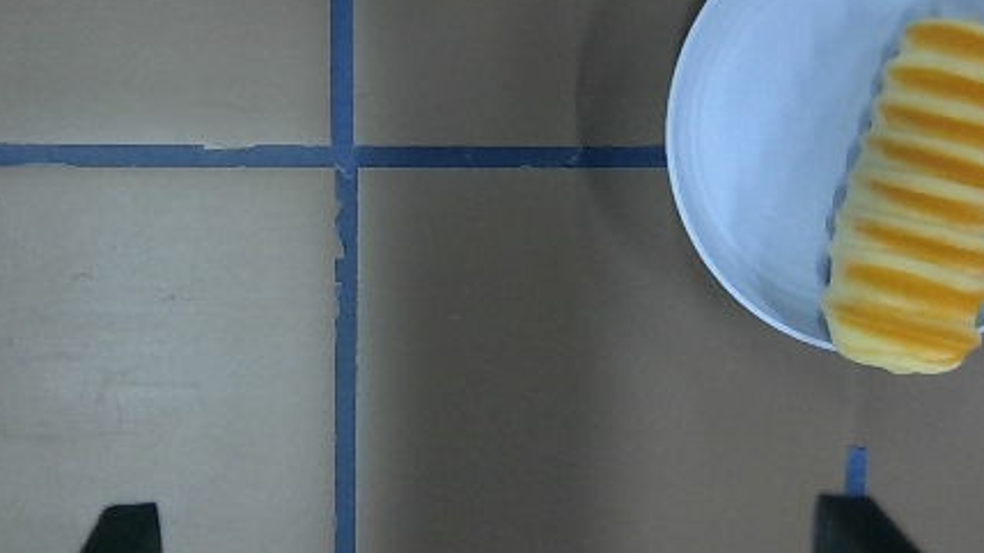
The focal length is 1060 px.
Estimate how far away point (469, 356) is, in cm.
48.9
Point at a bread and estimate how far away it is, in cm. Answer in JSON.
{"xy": [930, 191], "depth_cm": 43.6}
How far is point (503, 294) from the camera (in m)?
0.487
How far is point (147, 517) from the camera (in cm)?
14.2
